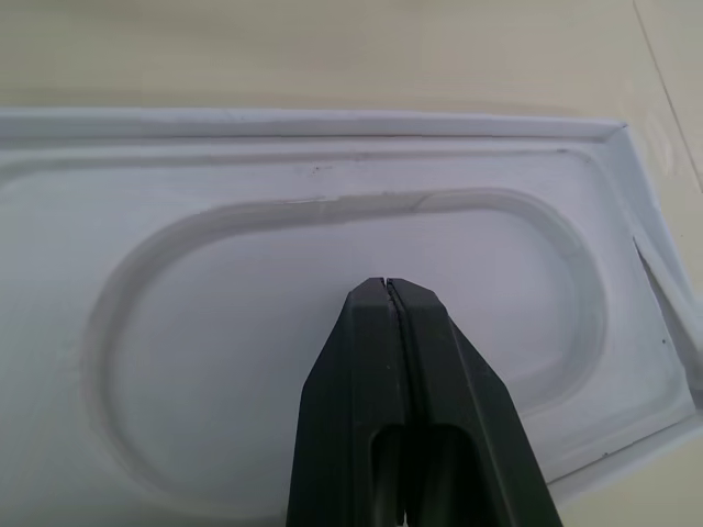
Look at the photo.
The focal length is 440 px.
Please tell me the depth of the flat white insert at column 264, row 329 as seen from the camera. A rough figure will do.
Answer: 93 mm
What is the distance between the flat white insert at column 264, row 329 and pixel column 315, row 191, measured point to point? A rough figure will do.
Answer: 34 mm
what's the real distance pixel column 151, row 181 to pixel column 67, row 282
A rough figure will do.
Answer: 25 mm
Which of pixel column 78, row 142 and pixel column 562, row 421 is at the greater distance from the camera?
Answer: pixel column 562, row 421
I need to know if pixel column 67, row 282 is closer than 100 mm to the camera.
Answer: yes
